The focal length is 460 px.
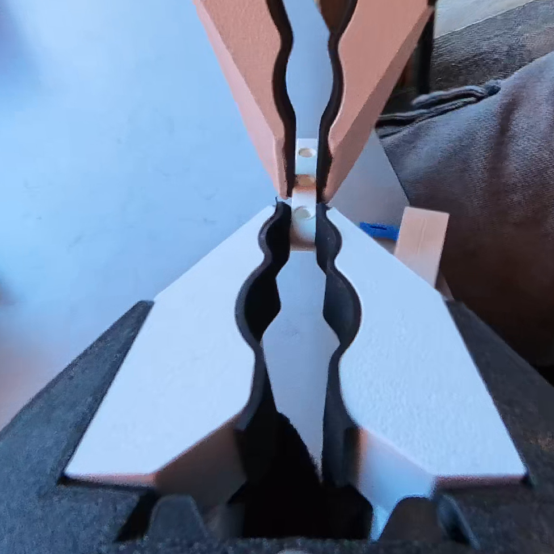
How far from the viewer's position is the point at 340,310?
0.10 metres

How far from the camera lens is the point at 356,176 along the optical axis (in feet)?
0.62

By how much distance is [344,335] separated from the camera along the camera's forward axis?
0.10m

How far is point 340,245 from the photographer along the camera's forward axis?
0.11 m

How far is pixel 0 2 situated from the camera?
11.69 inches

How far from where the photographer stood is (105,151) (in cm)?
22.9

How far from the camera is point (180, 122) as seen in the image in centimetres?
22.3

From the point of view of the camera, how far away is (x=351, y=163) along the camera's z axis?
0.14 meters

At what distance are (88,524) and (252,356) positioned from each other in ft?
0.11

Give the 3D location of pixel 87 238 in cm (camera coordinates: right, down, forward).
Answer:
(-8.5, -1.8, 21.2)

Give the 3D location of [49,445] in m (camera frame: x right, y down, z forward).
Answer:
(-0.033, 0.025, 0.071)

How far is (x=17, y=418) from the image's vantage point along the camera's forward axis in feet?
0.25

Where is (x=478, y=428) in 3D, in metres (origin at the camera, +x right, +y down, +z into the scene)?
(0.031, 0.023, 0.070)
